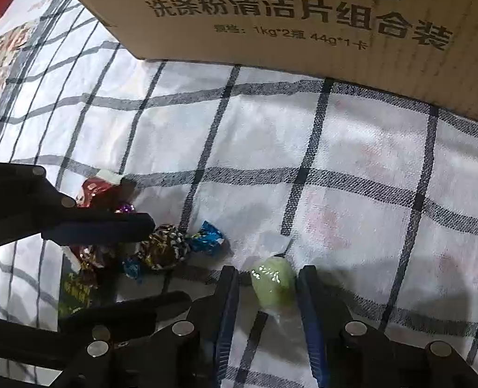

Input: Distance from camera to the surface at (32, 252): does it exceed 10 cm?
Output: yes
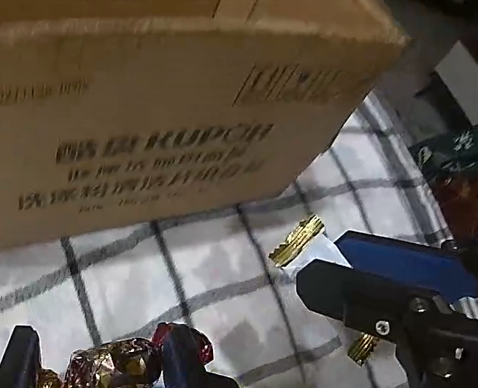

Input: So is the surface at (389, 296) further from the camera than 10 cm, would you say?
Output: yes
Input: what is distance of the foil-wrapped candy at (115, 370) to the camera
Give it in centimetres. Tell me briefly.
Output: That's 11.6 cm.
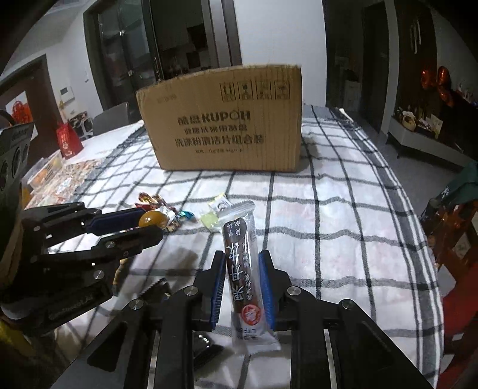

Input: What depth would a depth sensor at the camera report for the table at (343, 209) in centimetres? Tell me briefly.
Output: The table at (343, 209) sits about 20.3 cm away.
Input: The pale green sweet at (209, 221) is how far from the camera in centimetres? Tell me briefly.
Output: 20.4 cm, roughly.
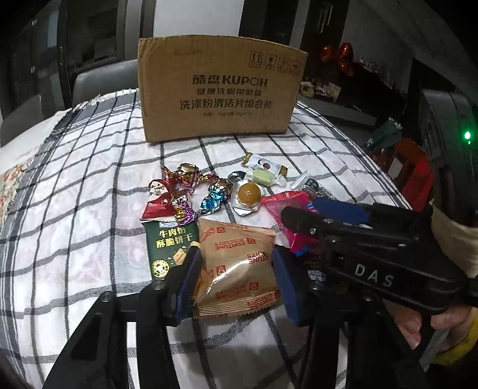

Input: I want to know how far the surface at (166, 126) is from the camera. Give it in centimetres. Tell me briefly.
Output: Approximately 22.1 cm.
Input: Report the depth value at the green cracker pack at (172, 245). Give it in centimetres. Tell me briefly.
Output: Looks like 13.7 cm.
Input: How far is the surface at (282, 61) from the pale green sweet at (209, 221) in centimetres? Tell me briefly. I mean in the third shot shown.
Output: It's about 129.8 cm.
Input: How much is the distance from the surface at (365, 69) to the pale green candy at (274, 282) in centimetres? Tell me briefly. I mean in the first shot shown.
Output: Around 10.8 cm, point to point.
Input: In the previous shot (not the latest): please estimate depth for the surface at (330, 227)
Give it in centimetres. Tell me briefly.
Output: It's about 18.9 cm away.
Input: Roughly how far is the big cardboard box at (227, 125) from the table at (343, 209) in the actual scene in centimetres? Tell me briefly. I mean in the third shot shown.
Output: It's about 18.3 cm.
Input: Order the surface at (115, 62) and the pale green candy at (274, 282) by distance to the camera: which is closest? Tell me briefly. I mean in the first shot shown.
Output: The pale green candy at (274, 282).
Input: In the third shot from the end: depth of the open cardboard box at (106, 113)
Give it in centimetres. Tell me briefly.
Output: Roughly 15.1 cm from the viewpoint.
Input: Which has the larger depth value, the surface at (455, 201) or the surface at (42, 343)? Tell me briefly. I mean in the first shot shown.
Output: That's the surface at (455, 201).
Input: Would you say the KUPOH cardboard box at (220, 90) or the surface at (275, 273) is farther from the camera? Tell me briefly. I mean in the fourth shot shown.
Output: The KUPOH cardboard box at (220, 90) is the farther one.
